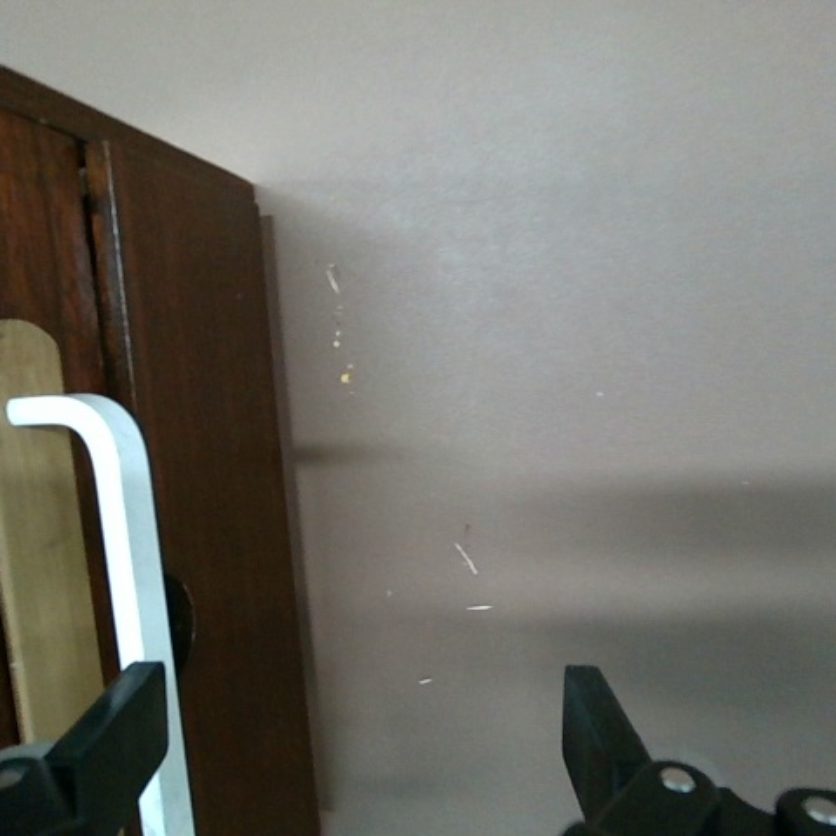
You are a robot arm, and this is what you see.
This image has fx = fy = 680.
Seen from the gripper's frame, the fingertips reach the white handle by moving 6.8 cm left, 6.2 cm up and 1.1 cm forward.
